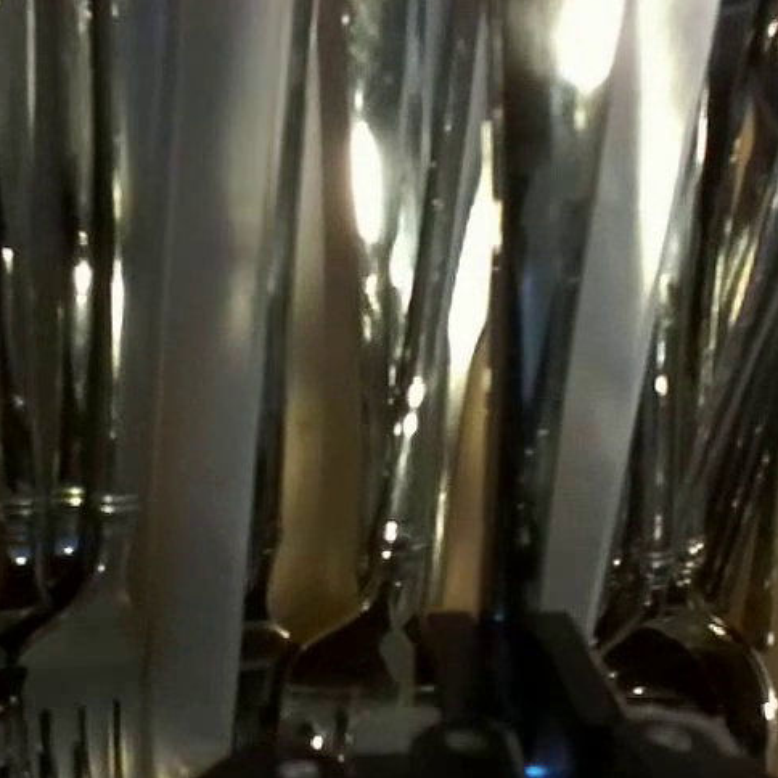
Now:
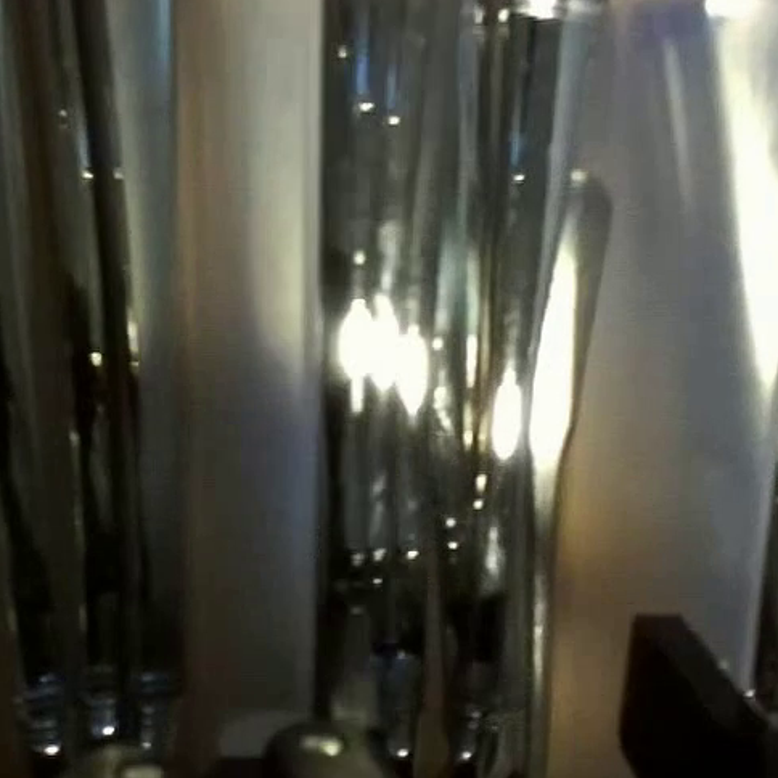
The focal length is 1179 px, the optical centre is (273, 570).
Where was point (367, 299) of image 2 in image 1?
[317, 178]
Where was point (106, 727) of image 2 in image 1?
[70, 541]
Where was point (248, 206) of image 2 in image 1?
[225, 97]
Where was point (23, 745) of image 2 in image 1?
out of view
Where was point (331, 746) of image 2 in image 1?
on the gripper
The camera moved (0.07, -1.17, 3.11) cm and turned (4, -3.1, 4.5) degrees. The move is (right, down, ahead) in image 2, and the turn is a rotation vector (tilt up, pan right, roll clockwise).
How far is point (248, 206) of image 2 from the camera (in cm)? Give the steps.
Match in image 1: (225, 97)
Lens distortion: small
Corrected for the turn = (225, 97) rotated by (-4, 3.1, -4.5) degrees = (256, 193)
Disparity in y = 193 − 206 = -13 px
Pixels from centre = 193 − 570 = -377 px
Depth = (focal length × move down − pixels from centre × move ahead) / disparity = (1179 × (-1.17) − (-377) × 3.11) / (-13) = (-1379.43 − (-1172.47)) / (-13) = -206.96 / (-13) = 15.9 cm
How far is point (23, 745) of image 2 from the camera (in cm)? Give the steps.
Match in image 1: out of view, so can't triangulate
Depth ≈ 16.3 cm
